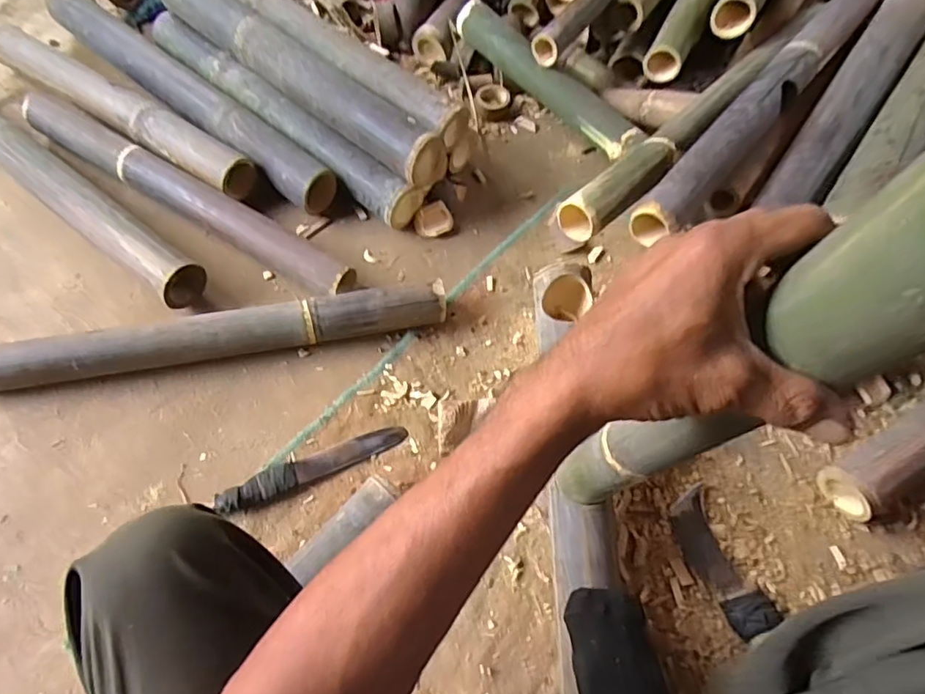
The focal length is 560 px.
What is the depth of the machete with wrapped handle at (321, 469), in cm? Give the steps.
Endpoints: (213, 509), (405, 428)
Real span: about 27.1 cm
Apparent span = sqrt((405 - 213)^2 + (509 - 428)^2) = 208 px
Depth = focal length * real span / apparent span = 560 * 27.1 / 208 = 73.0 cm
